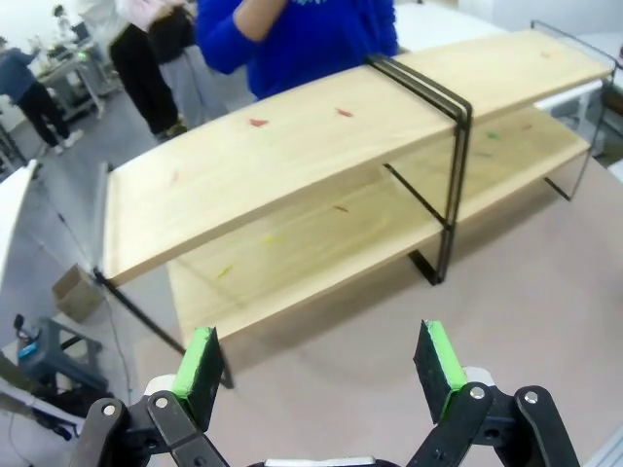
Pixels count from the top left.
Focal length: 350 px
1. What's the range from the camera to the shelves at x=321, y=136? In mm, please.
It's about 371 mm away.
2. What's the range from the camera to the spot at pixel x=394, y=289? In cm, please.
Depth: 61.9 cm.
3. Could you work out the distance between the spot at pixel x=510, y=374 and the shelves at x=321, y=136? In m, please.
Approximately 0.465 m.
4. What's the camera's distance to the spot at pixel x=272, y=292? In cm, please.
Somewhere near 47.6 cm.
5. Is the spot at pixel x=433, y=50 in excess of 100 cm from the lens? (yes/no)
No.
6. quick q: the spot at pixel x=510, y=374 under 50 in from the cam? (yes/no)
Yes.
